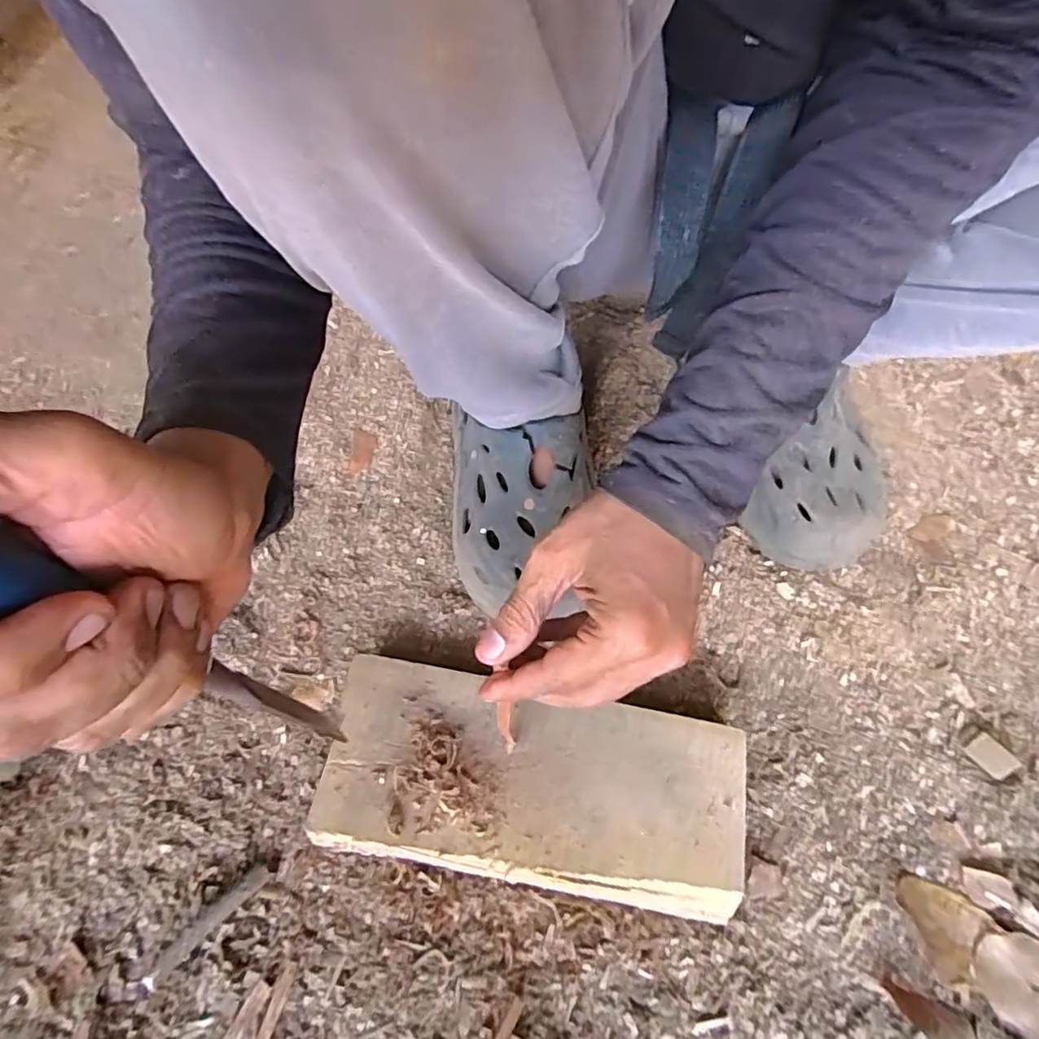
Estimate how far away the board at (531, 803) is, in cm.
36.5
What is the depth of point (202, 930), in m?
0.34
